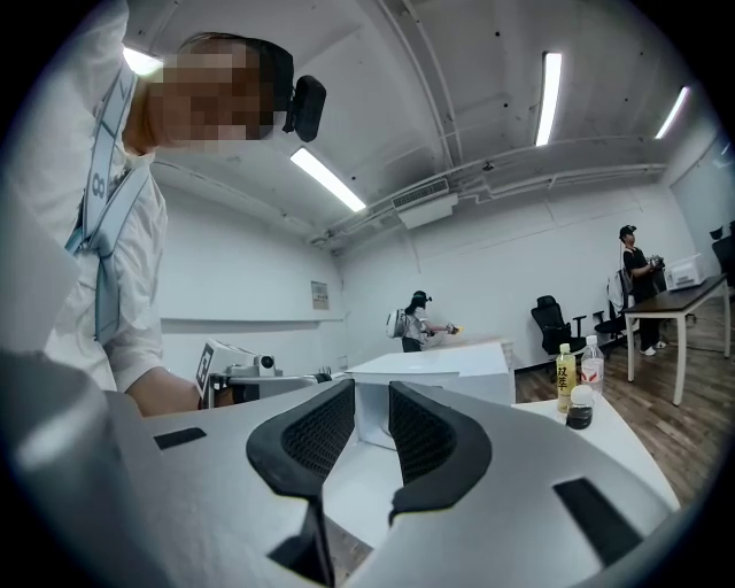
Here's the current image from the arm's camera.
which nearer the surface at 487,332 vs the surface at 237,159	The surface at 237,159.
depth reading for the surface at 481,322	2.38 m.
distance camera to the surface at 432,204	2.35 m.
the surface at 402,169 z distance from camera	2.24 m.
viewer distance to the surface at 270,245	2.42 m.
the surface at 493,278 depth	2.35 m.
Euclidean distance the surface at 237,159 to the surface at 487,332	4.11 m.
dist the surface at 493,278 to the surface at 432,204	1.47 m.
